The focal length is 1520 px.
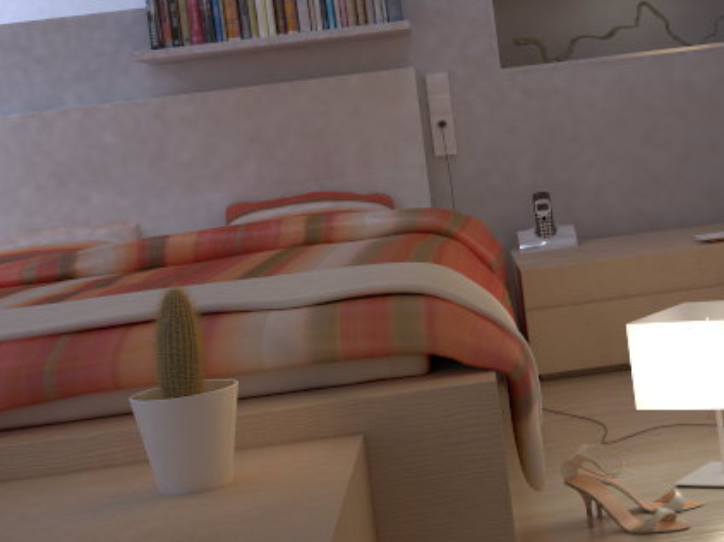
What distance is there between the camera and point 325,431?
2.34 metres

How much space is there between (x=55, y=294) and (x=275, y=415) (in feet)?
4.49

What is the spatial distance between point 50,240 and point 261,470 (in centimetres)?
321

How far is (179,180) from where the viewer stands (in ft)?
17.3

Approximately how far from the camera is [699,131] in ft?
17.2

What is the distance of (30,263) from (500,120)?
5.76 ft

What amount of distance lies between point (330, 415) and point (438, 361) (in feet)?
1.08

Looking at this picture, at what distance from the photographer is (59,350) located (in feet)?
8.20

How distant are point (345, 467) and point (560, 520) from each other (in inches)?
34.1

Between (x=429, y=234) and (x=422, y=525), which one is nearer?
(x=422, y=525)

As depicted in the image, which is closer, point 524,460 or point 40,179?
point 524,460

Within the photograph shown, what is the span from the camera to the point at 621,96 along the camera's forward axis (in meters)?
5.25

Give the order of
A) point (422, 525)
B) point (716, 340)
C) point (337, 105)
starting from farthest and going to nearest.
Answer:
point (337, 105), point (716, 340), point (422, 525)

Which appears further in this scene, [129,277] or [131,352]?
[129,277]

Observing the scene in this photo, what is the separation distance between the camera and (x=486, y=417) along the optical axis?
232cm

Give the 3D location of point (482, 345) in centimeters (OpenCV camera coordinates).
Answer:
(19, 12, 241)

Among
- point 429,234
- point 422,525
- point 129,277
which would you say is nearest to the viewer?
point 422,525

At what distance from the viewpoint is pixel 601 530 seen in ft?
8.99

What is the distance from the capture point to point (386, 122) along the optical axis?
205 inches

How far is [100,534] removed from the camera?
1.93 meters

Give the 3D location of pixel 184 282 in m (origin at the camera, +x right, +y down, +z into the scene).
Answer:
(-0.37, 0.02, 3.30)

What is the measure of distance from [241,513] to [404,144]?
338 centimetres

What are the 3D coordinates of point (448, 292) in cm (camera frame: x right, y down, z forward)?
(14, 4, 251)
